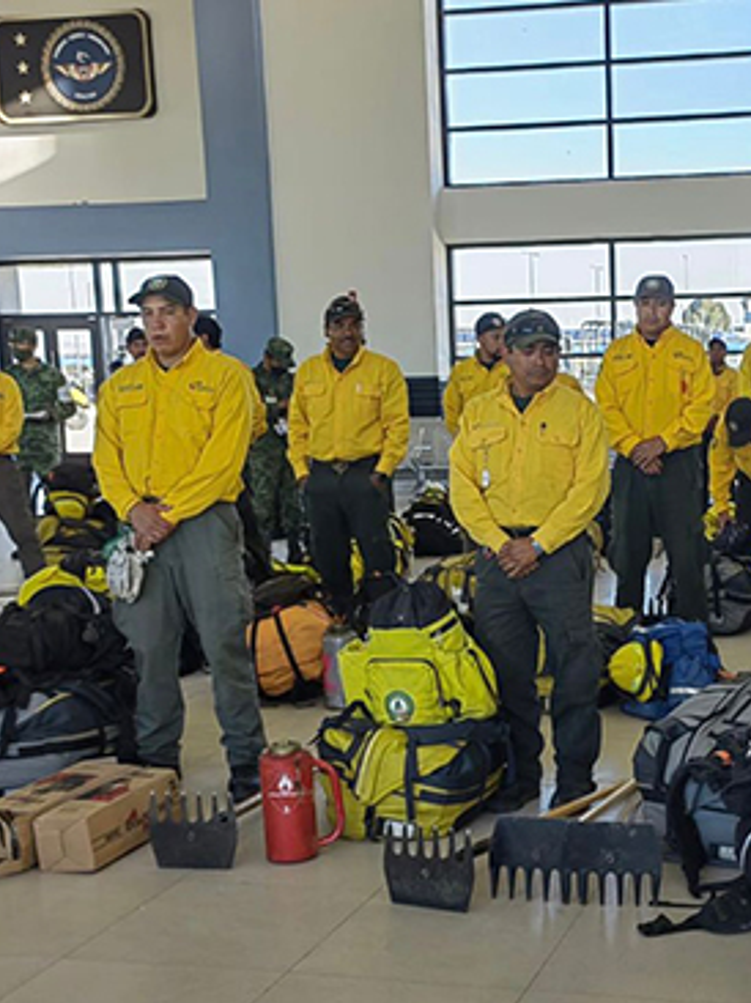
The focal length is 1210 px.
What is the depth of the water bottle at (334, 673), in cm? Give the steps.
Edge pixels: (342, 625), (328, 708)
Physical span across the view ≈ 36.5 cm
Apparent span = sqrt((342 - 328)^2 + (708 - 625)^2) = 84 px
Depth = focal length * physical span / apparent span = 1210 * 36.5 / 84 = 525.8 cm
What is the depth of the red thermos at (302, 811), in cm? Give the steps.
Edge pixels: (292, 742), (292, 865)
Physical span across the view ≈ 36.0 cm
Apparent span = 865 - 742 = 123 px
Depth = focal length * physical span / apparent span = 1210 * 36.0 / 123 = 354.1 cm
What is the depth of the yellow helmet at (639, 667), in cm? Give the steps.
Edge pixels: (640, 639), (640, 702)
Physical span across the view ≈ 25.9 cm
Apparent span = 702 - 639 = 63 px
Depth = focal length * physical span / apparent span = 1210 * 25.9 / 63 = 497.4 cm
